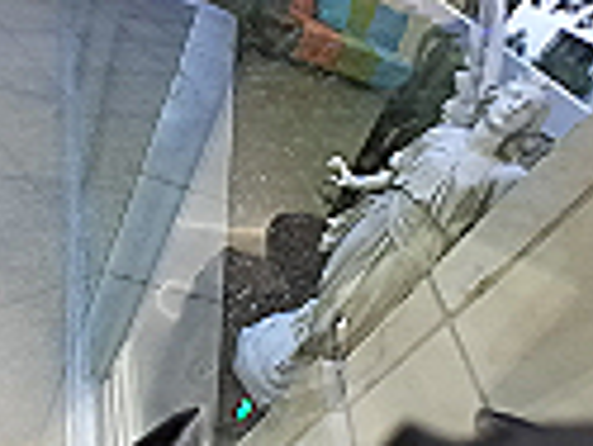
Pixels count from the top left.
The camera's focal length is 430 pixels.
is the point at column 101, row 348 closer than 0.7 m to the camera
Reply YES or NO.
NO
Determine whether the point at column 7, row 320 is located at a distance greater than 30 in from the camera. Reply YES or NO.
YES
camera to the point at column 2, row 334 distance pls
1553 mm
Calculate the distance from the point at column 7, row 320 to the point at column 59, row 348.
213 mm
